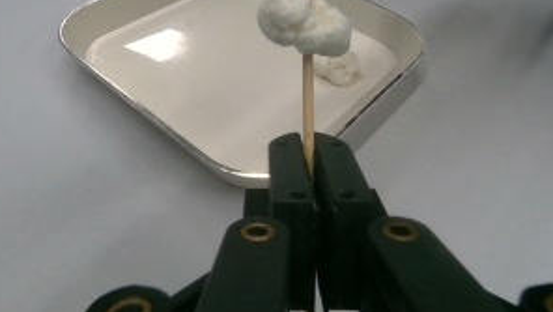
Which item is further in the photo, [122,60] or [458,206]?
[122,60]

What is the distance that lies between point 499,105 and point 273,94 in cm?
12.3

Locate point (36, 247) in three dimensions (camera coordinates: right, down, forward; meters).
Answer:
(-0.086, 0.033, 0.142)

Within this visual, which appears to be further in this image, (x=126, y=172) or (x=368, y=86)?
(x=368, y=86)

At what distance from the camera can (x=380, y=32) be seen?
9.45 inches

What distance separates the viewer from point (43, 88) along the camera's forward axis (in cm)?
19.2

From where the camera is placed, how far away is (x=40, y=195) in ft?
0.51

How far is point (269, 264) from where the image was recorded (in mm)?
63

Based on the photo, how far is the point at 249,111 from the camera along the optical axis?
19.5cm

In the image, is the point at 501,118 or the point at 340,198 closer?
the point at 340,198

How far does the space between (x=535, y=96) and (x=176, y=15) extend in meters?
0.21

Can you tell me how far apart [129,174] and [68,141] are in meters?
0.03

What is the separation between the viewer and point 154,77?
0.20 m

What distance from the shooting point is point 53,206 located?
0.502 ft

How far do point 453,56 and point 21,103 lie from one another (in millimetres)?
236

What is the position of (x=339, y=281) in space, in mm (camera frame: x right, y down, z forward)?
(12, 24, 78)

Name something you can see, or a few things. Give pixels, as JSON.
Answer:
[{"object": "thin wooden skewer", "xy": [307, 60]}]

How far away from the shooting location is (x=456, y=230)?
0.17 meters
